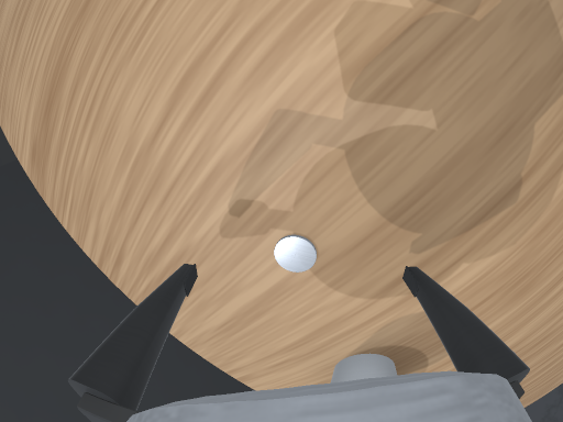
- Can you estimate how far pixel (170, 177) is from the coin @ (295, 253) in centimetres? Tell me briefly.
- Approximately 7.9 centimeters.
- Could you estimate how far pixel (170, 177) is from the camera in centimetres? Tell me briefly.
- Roughly 13.2 centimeters.
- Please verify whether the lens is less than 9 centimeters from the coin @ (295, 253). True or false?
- false
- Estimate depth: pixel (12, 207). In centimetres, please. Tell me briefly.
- It's 37.9 centimeters away.
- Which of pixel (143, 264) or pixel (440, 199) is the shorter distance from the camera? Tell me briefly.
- Pixel (440, 199) is closer to the camera.
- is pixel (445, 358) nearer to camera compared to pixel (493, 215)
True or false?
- false
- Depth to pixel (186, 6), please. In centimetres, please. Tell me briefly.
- Around 9.2 centimeters.
